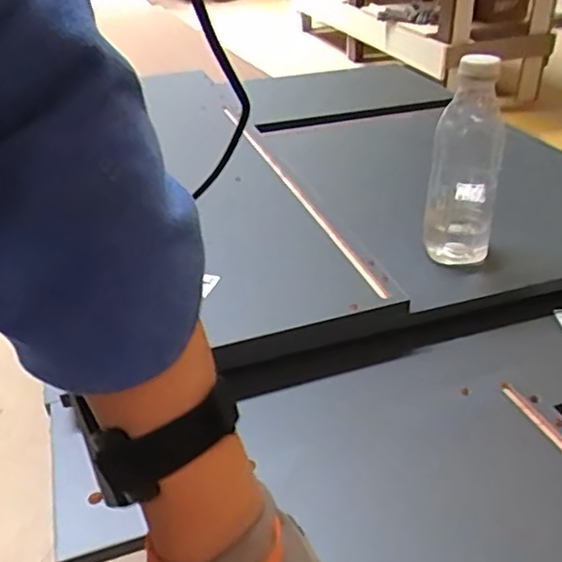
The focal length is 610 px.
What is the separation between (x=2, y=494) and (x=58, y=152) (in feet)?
3.410

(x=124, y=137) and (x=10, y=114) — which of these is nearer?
(x=10, y=114)

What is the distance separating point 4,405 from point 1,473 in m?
0.162

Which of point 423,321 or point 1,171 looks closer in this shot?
point 1,171

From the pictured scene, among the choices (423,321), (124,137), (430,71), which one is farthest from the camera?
(430,71)

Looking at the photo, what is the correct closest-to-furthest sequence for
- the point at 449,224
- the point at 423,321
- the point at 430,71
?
the point at 423,321, the point at 449,224, the point at 430,71

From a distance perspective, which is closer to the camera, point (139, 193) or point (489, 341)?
point (139, 193)

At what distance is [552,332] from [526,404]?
16.6 cm

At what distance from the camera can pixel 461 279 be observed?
0.707 meters

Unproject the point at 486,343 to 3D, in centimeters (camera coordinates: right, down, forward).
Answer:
(22.6, 6.8, 66.2)

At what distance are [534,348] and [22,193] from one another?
0.580m

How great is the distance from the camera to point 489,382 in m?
0.594

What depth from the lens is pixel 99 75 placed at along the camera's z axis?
21.6 centimetres

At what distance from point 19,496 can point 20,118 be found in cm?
104.3

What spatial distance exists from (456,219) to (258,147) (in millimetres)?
396

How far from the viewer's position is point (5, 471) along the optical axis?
1.108 meters

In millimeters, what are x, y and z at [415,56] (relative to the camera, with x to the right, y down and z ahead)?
(588, -982, 2679)

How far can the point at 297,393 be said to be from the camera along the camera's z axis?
624 millimetres

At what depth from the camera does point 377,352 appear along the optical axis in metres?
0.655

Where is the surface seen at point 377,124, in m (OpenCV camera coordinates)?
(0.187, -0.302, 1.181)

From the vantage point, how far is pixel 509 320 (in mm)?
693

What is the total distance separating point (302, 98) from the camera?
167.6 cm

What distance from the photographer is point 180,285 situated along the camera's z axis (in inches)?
9.95
